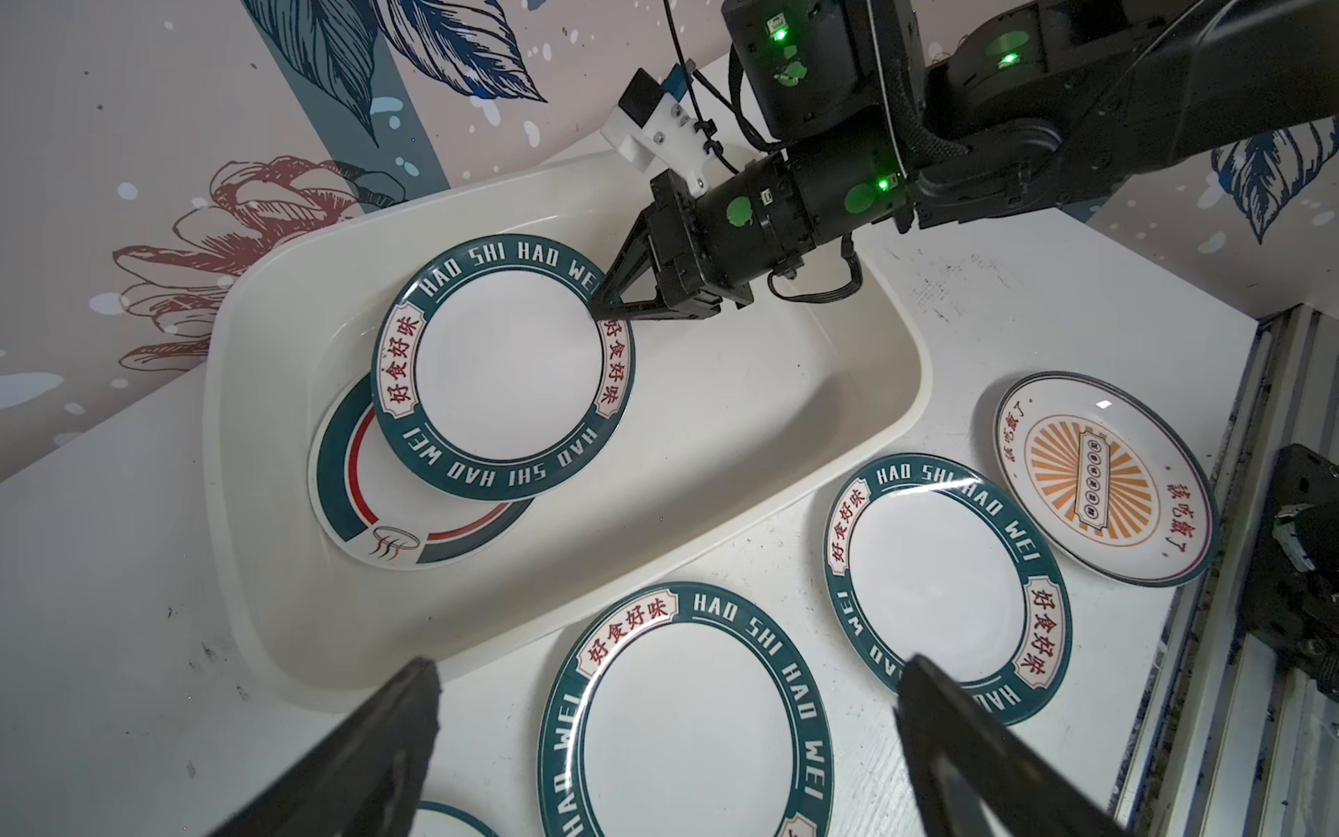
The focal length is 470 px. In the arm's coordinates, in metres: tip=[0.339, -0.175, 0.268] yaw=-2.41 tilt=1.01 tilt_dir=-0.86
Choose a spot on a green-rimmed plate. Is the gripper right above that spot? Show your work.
Green-rimmed plate: pixel (946, 585)
Going straight down, the gripper lands at: (645, 701)
Error right in the image ≈ 0.226 m
Error up in the image ≈ 0.070 m
Image right, in the arm's axes = (cos(yaw), sin(yaw)) = (cos(-2.41), sin(-2.41)) = (-0.744, -0.668)
Image up, in the arm's axes = (-sin(yaw), cos(yaw)) = (0.668, -0.744)
Move = error right × image right + error up × image up = 0.226 × (-0.744, -0.668) + 0.070 × (0.668, -0.744) = (-0.121, -0.203) m
New position = tip + move = (0.339, -0.175) + (-0.121, -0.203) = (0.218, -0.378) m
Length of the move = √((-0.121)² + (-0.203)²) = 0.236 m
Lined up (within 0.02 m)? 0.236 ≥ 0.02, so no
